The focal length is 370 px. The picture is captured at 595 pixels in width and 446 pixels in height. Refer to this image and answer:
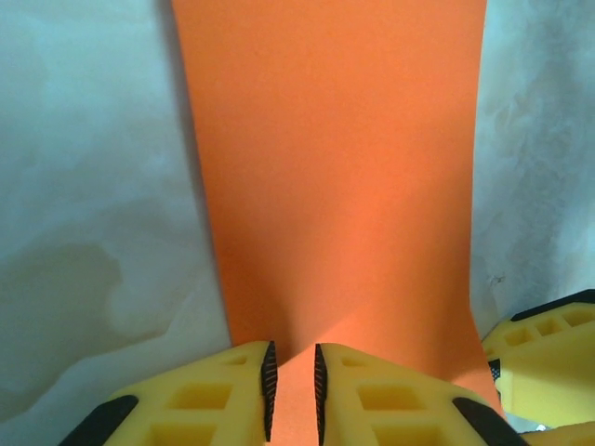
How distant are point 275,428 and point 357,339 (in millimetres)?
34

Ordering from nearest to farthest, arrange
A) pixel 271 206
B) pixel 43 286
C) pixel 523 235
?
pixel 43 286
pixel 271 206
pixel 523 235

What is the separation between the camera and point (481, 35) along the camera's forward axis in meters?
0.115

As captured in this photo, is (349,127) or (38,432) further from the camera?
(349,127)

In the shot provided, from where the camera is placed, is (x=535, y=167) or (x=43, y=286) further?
(x=535, y=167)

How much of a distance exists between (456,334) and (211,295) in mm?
105

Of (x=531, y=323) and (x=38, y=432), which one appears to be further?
(x=531, y=323)

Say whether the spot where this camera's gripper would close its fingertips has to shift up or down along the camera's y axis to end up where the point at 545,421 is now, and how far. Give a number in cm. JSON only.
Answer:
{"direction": "down", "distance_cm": 4.6}

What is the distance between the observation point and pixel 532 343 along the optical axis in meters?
0.144

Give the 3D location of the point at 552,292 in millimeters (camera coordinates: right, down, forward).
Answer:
(141, 36, 195)

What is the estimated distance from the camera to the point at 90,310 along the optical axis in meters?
0.068

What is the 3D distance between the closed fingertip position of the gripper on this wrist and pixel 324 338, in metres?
0.013

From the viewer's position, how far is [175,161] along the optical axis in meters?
0.071

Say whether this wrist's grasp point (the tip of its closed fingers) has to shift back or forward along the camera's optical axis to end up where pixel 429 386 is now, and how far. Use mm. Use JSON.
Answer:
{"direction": "back", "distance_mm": 27}

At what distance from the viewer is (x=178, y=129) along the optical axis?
0.070m

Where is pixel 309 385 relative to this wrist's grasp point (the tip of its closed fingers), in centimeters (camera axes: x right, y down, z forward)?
(0.4, 1.1, 1.1)

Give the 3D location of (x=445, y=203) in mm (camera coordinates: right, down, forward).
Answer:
(52, -8, 123)

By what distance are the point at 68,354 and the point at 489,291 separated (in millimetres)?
153

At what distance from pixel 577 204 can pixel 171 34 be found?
0.213m

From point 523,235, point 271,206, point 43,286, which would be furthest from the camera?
point 523,235

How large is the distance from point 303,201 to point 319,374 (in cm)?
4.1

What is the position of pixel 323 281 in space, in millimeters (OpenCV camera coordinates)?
(9, 15, 99)

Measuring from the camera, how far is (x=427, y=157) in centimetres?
11.3

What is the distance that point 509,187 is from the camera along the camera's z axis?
0.479 ft

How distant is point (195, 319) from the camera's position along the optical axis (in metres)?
0.081

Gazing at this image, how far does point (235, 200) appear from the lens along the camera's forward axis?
0.080m

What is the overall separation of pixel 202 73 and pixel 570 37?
160mm
